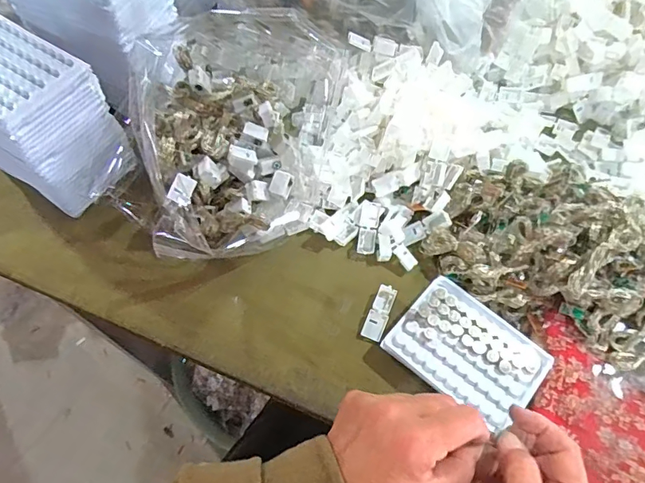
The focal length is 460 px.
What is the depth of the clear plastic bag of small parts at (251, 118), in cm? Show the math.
Edges: (238, 11), (238, 255)
Actual span ≈ 26.3 cm
Apparent span = 255 − 11 = 244 px
Distance = focal length × actual span / apparent span = 460 × 26.3 / 244 = 49.6 cm
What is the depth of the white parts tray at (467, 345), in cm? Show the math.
Edges: (408, 309), (530, 400)
Actual span ≈ 13.9 cm
Apparent span = √((530 − 408)² + (400 − 309)²) = 152 px
Distance = focal length × actual span / apparent span = 460 × 13.9 / 152 = 42.1 cm
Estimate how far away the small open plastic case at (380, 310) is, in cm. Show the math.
Edges: (390, 285), (369, 340)
Actual span ≈ 5.8 cm
Apparent span = √((390 − 369)² + (340 − 285)²) = 59 px
Distance = focal length × actual span / apparent span = 460 × 5.8 / 59 = 45.2 cm
